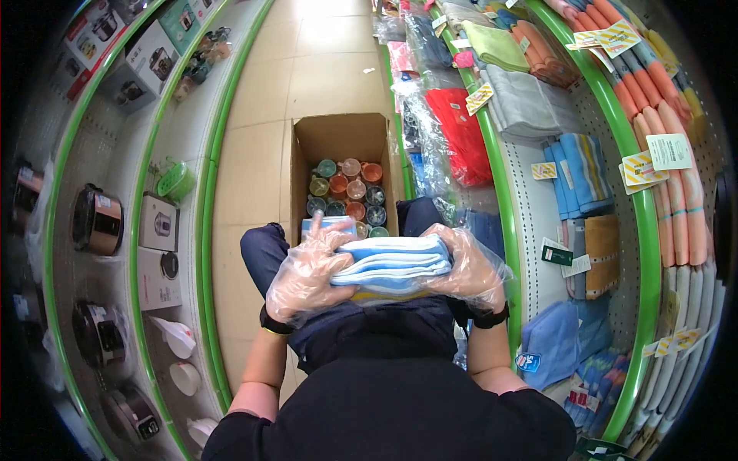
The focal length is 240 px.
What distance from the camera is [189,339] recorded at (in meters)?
0.66

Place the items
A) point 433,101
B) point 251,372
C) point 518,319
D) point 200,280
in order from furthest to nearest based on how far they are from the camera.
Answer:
point 200,280 > point 433,101 > point 518,319 > point 251,372

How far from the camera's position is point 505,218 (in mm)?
455

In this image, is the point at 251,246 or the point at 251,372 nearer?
the point at 251,372

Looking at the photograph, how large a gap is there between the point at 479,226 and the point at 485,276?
0.42m

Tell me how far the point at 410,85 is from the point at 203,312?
1.32 m

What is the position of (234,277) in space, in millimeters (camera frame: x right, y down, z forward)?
(-680, 256, 1029)

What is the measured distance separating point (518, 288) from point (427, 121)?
1.888 feet

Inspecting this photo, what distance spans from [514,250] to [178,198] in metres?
1.32

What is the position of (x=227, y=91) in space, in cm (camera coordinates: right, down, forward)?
(-84.9, -79.8, 105.3)

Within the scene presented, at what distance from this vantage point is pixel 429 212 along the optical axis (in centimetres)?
65.4

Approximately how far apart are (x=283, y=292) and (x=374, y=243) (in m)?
0.14

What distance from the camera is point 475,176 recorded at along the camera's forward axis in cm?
68.9

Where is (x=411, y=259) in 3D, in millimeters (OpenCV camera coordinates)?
(50, 40, 285)

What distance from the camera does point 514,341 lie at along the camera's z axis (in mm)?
402

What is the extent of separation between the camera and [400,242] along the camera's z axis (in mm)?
292

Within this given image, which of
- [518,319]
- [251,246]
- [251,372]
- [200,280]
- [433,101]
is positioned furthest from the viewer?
[200,280]

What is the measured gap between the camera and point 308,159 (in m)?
1.01

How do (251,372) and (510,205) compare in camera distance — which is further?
(510,205)

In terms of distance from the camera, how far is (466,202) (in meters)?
0.73

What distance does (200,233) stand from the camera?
923mm

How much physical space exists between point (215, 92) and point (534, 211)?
158.8 cm

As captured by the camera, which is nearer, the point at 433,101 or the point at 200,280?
the point at 433,101
